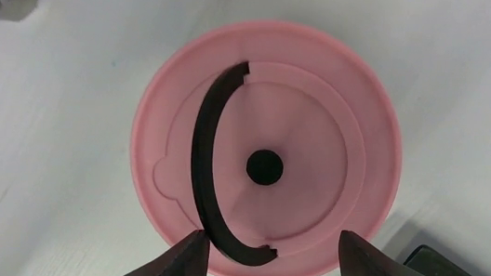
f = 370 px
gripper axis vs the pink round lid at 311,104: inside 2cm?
No.
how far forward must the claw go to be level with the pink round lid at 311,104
Looking down the gripper's axis, the fingertips are behind the pink round lid at 311,104 by 4.6cm.
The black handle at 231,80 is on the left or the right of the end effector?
To center on the black handle at 231,80, the arm must translate left.
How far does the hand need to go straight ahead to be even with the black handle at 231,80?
The forward distance from the fingertips along the approach axis to the black handle at 231,80 is 4.6cm.
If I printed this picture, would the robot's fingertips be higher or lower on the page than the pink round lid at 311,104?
The robot's fingertips are lower in the picture.
